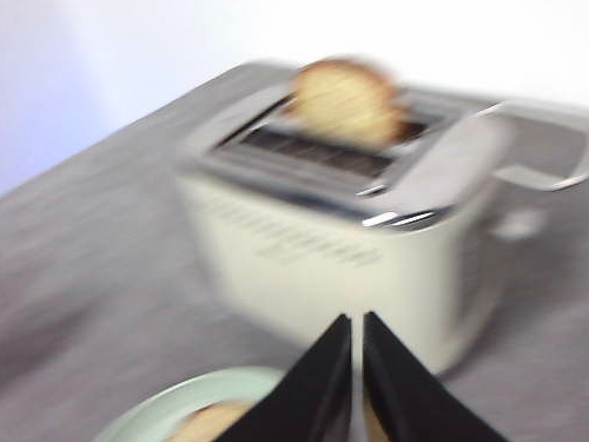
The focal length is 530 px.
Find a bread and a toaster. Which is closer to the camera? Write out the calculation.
Bread: at (343, 99), depth ≈ 41.3 cm
Toaster: at (317, 229), depth ≈ 36.0 cm
Compare the depths: 36.0 < 41.3
Answer: toaster
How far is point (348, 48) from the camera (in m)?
0.872
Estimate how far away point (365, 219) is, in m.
0.330
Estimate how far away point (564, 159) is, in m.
0.642
